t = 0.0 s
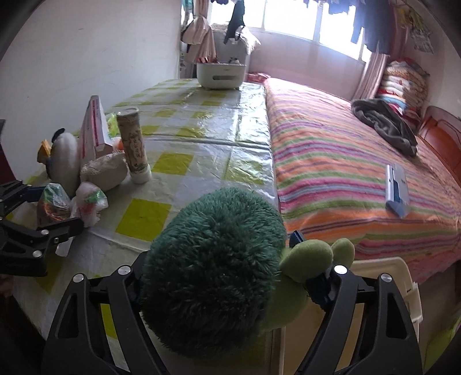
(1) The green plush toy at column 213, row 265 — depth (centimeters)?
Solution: 6.6 cm
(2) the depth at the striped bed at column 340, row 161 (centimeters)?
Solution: 30.7 cm
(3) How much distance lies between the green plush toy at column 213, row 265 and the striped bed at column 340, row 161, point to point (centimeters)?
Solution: 34.1 cm
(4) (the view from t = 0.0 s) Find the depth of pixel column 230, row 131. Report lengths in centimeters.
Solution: 36.2 cm
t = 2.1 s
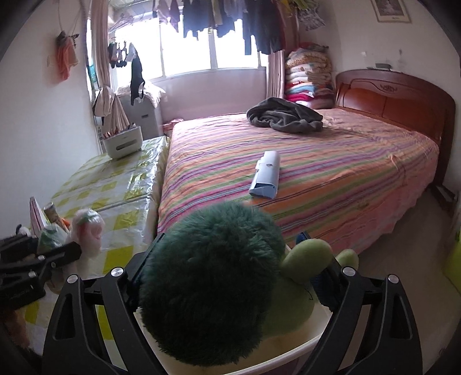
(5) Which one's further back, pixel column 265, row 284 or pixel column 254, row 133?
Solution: pixel column 254, row 133
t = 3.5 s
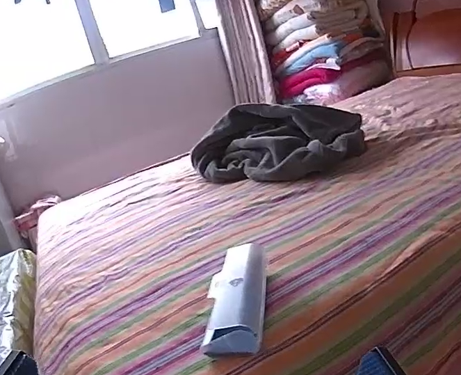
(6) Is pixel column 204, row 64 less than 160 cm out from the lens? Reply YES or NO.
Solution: NO
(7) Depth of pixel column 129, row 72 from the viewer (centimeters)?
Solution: 276.1 cm
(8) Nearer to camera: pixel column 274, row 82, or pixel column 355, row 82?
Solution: pixel column 355, row 82
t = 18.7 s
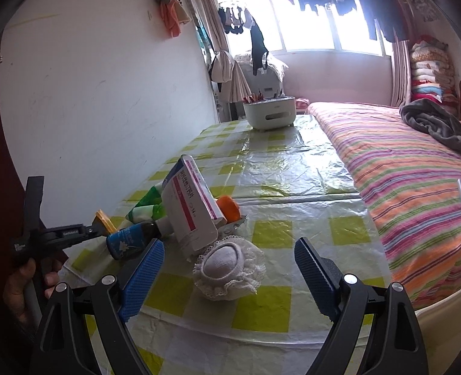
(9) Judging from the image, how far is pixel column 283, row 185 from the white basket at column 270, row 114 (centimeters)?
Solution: 41.1 cm
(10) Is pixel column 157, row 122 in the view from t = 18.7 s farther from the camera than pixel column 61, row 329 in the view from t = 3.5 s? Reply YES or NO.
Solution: YES
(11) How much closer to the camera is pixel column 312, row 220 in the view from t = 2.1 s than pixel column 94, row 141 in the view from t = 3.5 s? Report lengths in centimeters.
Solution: 234.5 cm
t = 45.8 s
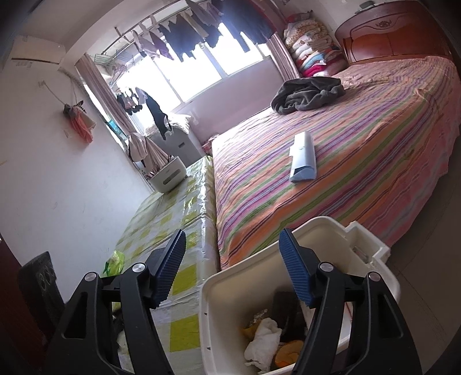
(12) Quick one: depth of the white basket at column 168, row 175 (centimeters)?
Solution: 85.8 cm
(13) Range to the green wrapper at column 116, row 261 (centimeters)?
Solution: 44.3 cm
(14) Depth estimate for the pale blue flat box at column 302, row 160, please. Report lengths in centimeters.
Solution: 30.2 cm
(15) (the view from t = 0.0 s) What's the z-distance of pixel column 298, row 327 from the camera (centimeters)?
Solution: 11.6 cm
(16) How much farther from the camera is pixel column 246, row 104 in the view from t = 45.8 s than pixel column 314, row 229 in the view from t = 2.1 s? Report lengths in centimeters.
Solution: 217.8 cm
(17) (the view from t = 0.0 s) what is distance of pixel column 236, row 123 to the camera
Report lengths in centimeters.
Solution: 39.8 cm
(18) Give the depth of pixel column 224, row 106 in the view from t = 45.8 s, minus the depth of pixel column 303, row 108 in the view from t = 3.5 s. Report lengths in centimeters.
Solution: 154.2 cm
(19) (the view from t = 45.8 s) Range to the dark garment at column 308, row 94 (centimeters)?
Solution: 67.8 cm
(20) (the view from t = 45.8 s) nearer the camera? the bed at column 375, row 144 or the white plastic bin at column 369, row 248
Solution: the white plastic bin
